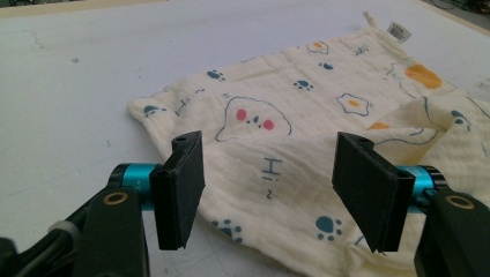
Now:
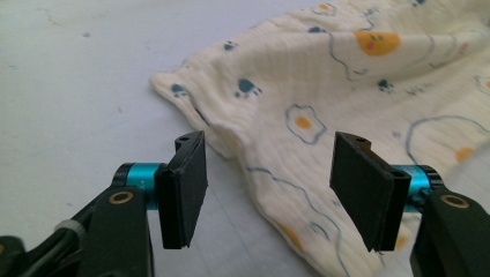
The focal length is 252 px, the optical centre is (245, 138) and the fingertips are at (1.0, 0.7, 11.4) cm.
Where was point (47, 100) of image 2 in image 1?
[30, 132]
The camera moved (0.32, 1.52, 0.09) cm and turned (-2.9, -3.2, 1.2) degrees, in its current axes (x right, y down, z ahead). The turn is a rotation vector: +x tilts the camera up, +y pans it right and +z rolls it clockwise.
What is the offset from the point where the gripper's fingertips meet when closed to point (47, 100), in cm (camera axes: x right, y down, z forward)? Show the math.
Same point in image 1: (30, 132)
Lens distortion: small
With the camera's turn undone = (30, 132) rotated by (2.9, 3.2, -1.2) degrees = (53, 124)
Shift in y = 124 − 100 = 24 px
Pixels from centre = 124 − 138 = -14 px
Depth = (focal length × move down − pixels from centre × move ahead) ÷ shift = (252 × 1.52 − (-14) × 0.09) ÷ 24 = (383.04 − (-1.26)) ÷ 24 = 384.3 ÷ 24 = 16.0 cm
Right of the camera = (x − centre x) × depth ÷ focal length = (47 − 245) × 16.0 ÷ 252 = -12.6 cm
Down from the camera = (y − centre y) × depth ÷ focal length = (100 − 138) × 16.0 ÷ 252 = -2.4 cm
Offset = (right, down, depth) − fingertips = (-12.6, -2.4, 16.0) − (1.0, 0.7, 11.4) = (-13.6, -3.1, 4.6) cm
Between the fingers? no
